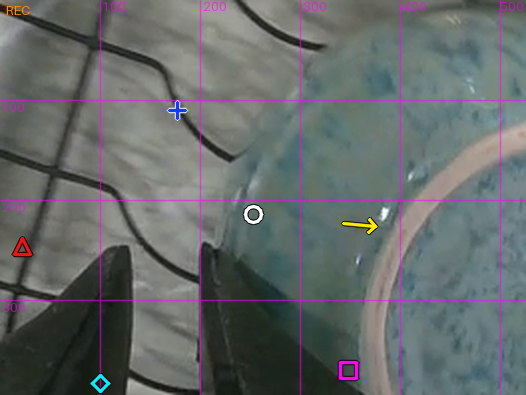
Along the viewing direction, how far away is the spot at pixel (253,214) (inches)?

5.4in

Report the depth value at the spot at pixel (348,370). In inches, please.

5.1in

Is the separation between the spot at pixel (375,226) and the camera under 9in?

yes

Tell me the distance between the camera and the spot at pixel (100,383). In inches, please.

4.6in

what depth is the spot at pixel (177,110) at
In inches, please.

8.9in

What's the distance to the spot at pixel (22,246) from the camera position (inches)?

9.0in

